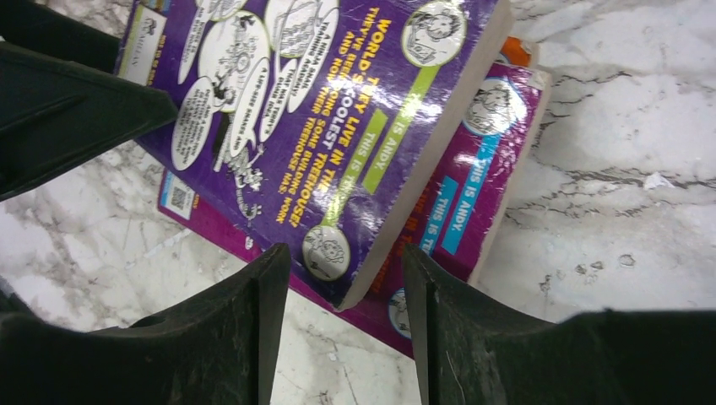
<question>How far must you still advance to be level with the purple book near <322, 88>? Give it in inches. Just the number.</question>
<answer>2</answer>
